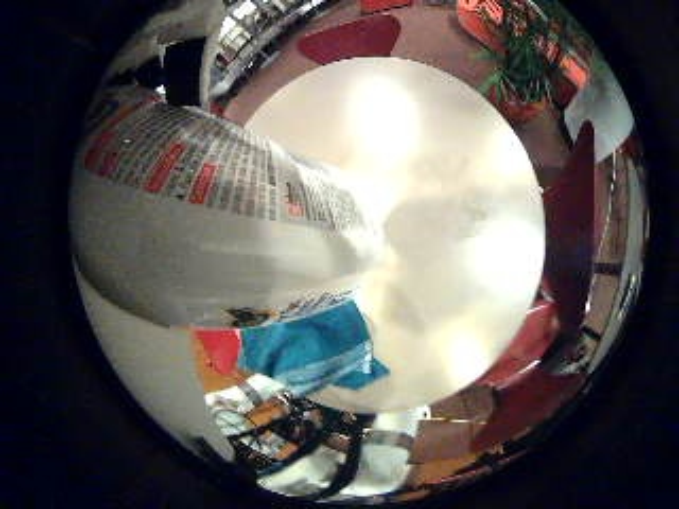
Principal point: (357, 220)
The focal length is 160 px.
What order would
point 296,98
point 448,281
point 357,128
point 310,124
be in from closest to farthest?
point 448,281 → point 357,128 → point 310,124 → point 296,98

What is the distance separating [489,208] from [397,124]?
209mm

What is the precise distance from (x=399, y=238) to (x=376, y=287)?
86 mm

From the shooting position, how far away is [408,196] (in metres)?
0.24

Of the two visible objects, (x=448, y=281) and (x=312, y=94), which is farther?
(x=312, y=94)

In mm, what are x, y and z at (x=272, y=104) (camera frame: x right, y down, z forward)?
(-305, -374, 453)

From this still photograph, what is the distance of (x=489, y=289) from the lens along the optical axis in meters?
0.17

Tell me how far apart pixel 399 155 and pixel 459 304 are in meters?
0.25

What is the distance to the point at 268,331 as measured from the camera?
20.6 cm

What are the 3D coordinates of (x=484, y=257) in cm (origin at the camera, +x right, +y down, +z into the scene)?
(17.9, 6.6, 18.4)

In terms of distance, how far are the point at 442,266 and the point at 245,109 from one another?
117.80 inches

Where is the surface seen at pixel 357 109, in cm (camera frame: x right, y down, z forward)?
(-0.3, -21.7, 30.6)

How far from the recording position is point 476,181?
0.20 meters

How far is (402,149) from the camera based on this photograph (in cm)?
25.7

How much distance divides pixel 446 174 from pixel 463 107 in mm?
142

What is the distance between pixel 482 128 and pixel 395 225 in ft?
0.73

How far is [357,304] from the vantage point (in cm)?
24.4

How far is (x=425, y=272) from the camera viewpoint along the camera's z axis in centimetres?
21.4

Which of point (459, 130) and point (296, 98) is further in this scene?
point (296, 98)

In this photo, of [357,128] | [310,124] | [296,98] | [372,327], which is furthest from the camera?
[296,98]

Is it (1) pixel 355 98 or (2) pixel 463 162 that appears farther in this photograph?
(1) pixel 355 98

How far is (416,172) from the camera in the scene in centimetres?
24.1

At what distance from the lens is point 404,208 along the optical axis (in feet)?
0.79
